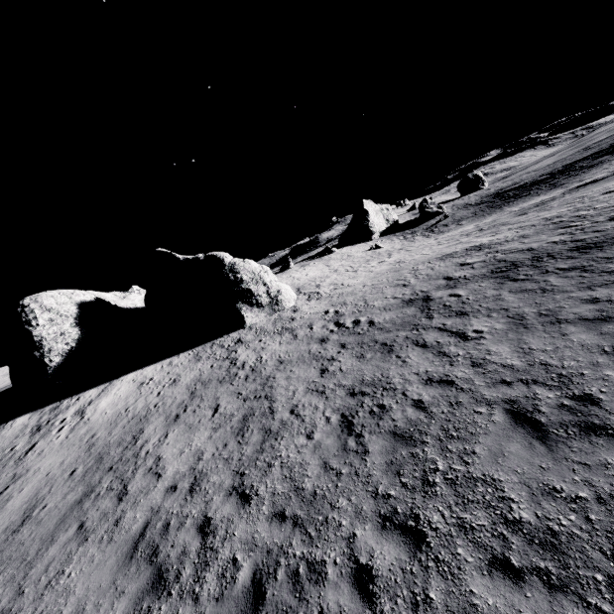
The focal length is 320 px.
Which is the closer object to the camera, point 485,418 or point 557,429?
point 557,429

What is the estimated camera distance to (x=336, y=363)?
12290mm

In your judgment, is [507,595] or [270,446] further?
[270,446]

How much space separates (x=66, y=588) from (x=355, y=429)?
759cm

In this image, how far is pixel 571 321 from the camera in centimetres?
845

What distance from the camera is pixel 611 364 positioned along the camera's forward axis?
6.57 m

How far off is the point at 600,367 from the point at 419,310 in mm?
7269

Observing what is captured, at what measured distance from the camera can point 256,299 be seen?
2302cm

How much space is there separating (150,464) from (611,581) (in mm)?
11494

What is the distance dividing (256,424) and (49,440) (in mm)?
12732

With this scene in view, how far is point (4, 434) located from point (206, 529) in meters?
18.6

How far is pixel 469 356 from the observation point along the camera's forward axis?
901cm

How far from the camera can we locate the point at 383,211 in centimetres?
6118

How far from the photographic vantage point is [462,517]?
5082 millimetres

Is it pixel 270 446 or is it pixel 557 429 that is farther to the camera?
pixel 270 446

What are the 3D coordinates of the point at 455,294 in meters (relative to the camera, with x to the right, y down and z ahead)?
(6.38, -0.54, 13.69)

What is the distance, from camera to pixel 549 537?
4.36 meters

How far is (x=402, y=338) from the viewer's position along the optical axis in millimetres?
11928

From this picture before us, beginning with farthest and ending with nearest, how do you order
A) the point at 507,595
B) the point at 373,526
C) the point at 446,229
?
the point at 446,229 → the point at 373,526 → the point at 507,595

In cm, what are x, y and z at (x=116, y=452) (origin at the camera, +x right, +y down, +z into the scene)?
(-750, 575, 1240)

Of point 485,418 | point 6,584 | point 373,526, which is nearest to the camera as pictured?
point 373,526

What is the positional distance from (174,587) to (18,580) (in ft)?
17.7

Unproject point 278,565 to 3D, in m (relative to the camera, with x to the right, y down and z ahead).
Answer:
(-0.52, 4.64, 5.67)
